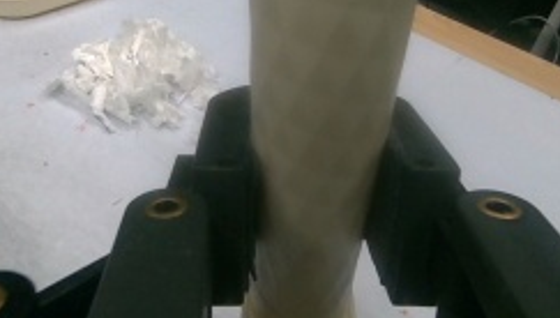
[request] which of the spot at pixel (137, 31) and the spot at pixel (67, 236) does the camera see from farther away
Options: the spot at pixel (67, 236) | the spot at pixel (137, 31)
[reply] the spot at pixel (137, 31)
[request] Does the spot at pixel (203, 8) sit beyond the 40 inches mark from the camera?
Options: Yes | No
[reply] No
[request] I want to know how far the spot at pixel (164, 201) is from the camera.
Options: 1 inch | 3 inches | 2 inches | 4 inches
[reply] 3 inches
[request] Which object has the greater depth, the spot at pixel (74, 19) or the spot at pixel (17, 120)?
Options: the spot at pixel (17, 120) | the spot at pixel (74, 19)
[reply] the spot at pixel (74, 19)
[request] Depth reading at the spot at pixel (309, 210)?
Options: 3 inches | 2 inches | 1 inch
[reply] 3 inches
